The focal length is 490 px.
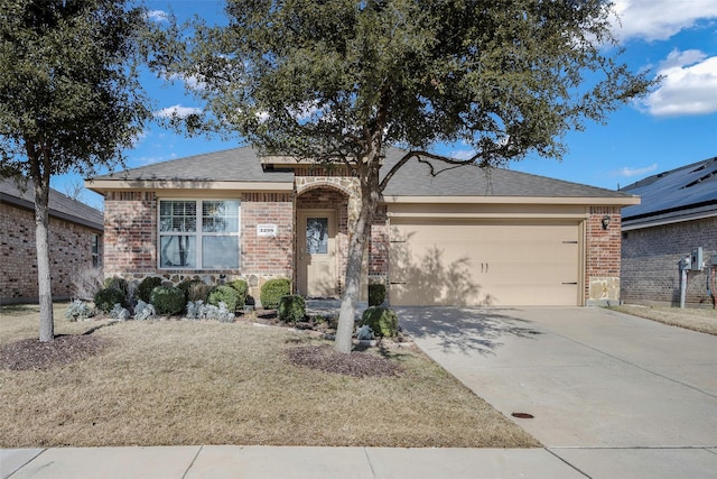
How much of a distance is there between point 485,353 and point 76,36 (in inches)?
278

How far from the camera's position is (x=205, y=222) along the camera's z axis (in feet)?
37.5

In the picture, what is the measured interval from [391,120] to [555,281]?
8.01 metres

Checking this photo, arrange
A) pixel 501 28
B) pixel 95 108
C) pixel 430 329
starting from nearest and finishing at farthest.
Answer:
pixel 501 28 → pixel 95 108 → pixel 430 329

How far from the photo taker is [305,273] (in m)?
12.8

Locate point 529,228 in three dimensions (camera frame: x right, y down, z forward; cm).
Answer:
(445, -29, 1288)

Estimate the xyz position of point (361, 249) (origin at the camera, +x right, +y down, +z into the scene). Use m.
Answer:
(0.04, 0.14, 6.80)

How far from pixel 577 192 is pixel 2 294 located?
15.4 meters

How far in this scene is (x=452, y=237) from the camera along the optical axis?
12.7m

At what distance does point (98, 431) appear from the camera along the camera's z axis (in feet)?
13.8

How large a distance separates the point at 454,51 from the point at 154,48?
153 inches

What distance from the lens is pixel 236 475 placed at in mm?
3518

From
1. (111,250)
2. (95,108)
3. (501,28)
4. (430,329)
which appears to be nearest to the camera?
(501,28)

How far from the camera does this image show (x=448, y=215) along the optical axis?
493 inches

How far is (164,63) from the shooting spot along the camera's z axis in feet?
21.6

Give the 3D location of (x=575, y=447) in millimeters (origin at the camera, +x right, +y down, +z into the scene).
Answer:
(1838, 1758, 4195)

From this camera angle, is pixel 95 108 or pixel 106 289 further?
pixel 106 289

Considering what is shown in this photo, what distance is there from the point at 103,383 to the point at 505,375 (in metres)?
4.78

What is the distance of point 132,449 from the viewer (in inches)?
155

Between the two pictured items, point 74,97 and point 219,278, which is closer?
point 74,97

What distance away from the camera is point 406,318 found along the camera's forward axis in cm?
1055

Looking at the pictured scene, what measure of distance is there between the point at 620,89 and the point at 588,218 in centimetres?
747

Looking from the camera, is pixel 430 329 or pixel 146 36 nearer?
pixel 146 36
